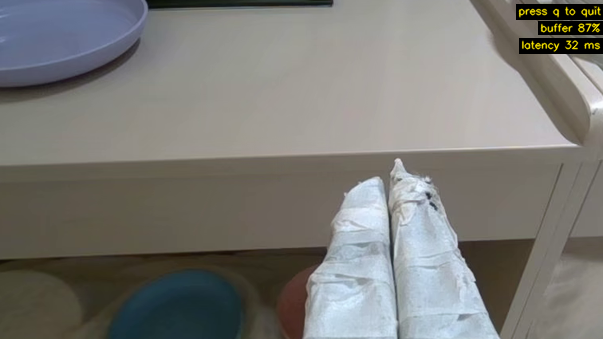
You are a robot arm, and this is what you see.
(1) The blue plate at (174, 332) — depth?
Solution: 71.7cm
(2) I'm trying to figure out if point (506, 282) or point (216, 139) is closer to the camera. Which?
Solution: Point (216, 139)
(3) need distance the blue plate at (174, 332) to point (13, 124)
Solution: 41.5cm
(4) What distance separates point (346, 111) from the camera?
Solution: 39.1cm
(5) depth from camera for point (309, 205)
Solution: 37.5cm
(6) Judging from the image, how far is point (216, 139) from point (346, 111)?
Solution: 9.8cm
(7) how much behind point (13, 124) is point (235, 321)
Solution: 30.6cm
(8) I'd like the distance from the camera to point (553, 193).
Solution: 37.7cm
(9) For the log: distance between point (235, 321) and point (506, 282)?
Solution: 38.3cm
